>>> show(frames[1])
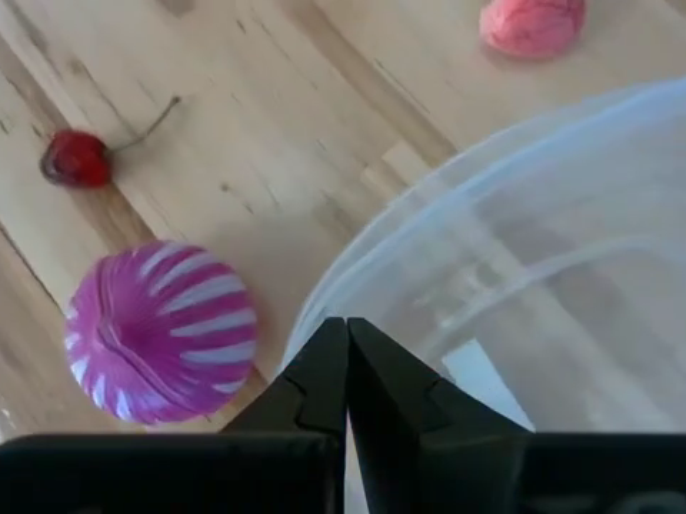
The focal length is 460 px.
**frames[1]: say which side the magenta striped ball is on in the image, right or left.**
left

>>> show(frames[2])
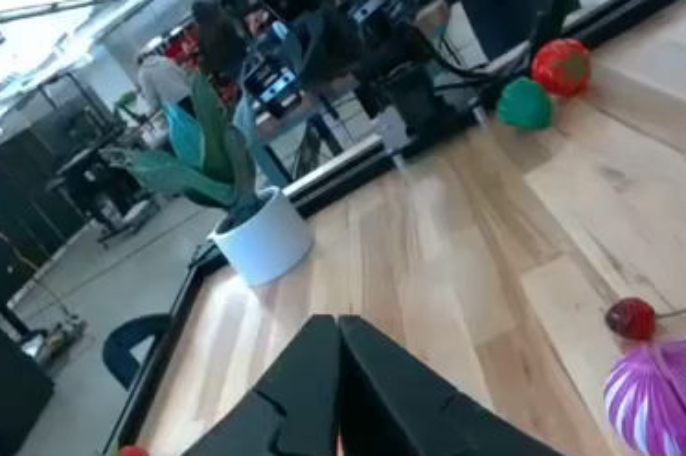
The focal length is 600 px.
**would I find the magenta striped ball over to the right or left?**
right

